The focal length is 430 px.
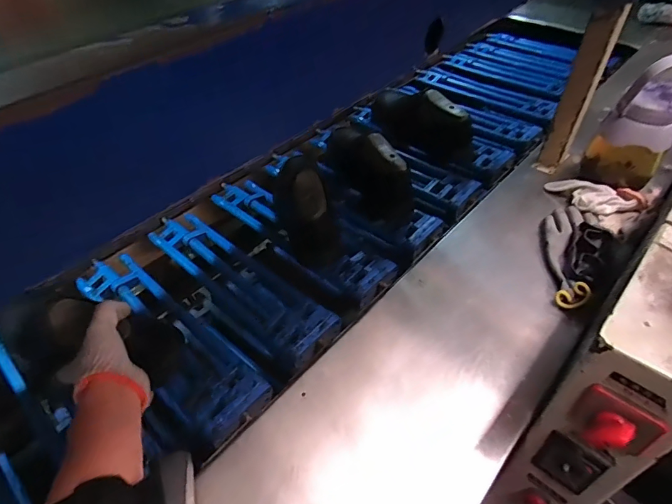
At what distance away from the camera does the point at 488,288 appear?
2.128 ft

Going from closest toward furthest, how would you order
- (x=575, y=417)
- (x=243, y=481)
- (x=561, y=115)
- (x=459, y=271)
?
1. (x=575, y=417)
2. (x=243, y=481)
3. (x=459, y=271)
4. (x=561, y=115)

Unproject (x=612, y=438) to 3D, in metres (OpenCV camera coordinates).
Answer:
(0.247, 0.168, 0.404)

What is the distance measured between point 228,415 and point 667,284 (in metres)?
0.488

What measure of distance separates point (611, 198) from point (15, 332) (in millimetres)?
923

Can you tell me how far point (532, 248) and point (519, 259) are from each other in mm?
37

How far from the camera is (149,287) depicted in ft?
2.216

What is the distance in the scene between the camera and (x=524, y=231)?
740 millimetres

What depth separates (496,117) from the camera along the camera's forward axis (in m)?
1.089

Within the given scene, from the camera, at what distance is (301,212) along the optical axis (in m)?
0.697

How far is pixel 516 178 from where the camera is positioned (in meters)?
0.810

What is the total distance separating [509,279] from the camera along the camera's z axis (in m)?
0.656

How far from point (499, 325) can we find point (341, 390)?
0.238 meters

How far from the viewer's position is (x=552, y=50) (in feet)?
4.640

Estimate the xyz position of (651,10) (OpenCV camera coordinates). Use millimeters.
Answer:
(999, -768, 1444)

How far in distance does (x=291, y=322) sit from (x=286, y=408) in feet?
0.463

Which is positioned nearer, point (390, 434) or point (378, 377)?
point (390, 434)

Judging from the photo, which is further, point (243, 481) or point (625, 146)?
point (625, 146)

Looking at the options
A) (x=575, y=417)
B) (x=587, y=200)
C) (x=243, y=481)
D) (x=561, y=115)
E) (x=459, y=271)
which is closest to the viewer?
(x=575, y=417)

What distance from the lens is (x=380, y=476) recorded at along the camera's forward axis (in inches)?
18.39

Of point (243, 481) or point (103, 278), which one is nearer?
point (243, 481)

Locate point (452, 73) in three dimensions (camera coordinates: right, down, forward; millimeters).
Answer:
(340, -528, 1302)

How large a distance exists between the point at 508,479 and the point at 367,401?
10.26 inches
